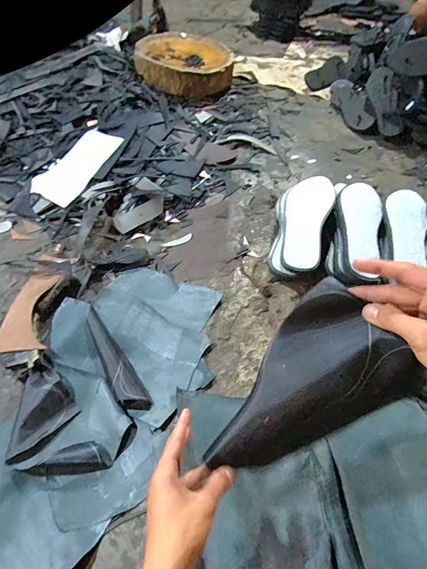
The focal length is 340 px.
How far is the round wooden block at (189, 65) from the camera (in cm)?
122.3
